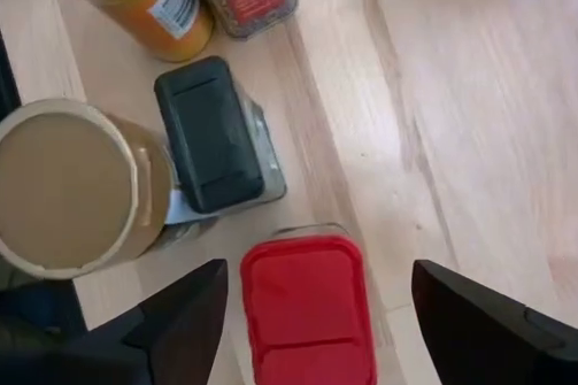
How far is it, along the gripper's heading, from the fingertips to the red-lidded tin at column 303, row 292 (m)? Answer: 0.024
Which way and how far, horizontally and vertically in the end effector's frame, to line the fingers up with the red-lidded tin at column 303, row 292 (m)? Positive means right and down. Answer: (-0.004, 0.023)
